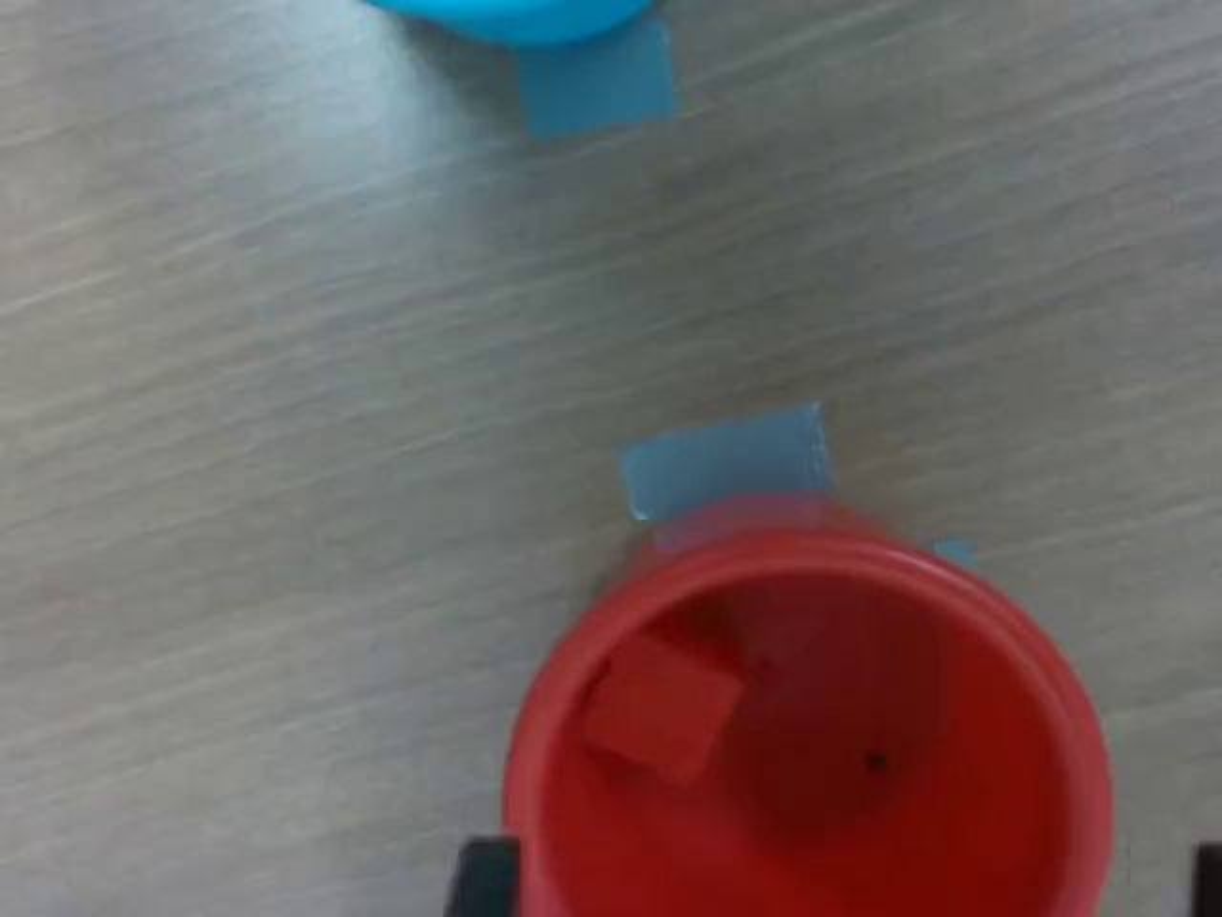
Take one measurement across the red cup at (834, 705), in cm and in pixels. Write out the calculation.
Actual span: about 8.7 cm
Edges: (524, 705), (1089, 705)
Apparent span = 1089 - 524 = 565 px
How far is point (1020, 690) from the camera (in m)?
0.184
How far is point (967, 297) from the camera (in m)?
0.241
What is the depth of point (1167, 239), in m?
0.237
